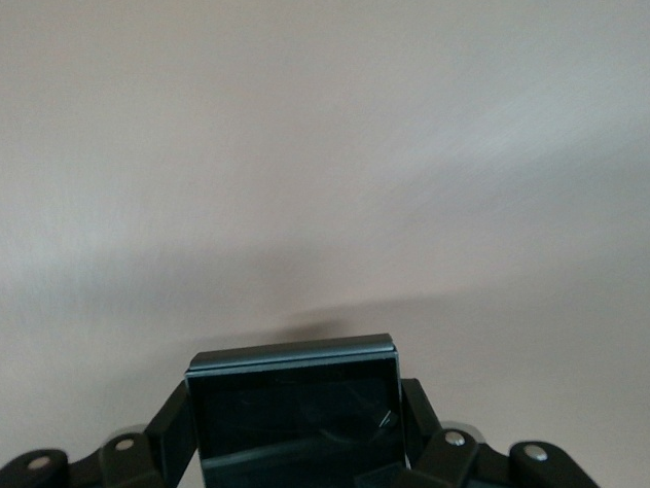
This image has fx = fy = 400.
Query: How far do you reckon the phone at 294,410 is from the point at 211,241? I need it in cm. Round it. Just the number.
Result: 9
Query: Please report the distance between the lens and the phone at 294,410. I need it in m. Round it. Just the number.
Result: 0.14
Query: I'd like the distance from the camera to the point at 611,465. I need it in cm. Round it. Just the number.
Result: 20
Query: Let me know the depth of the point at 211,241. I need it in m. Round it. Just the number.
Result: 0.20
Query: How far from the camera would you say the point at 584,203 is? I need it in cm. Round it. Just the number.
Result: 19
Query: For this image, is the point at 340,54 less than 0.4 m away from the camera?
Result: yes
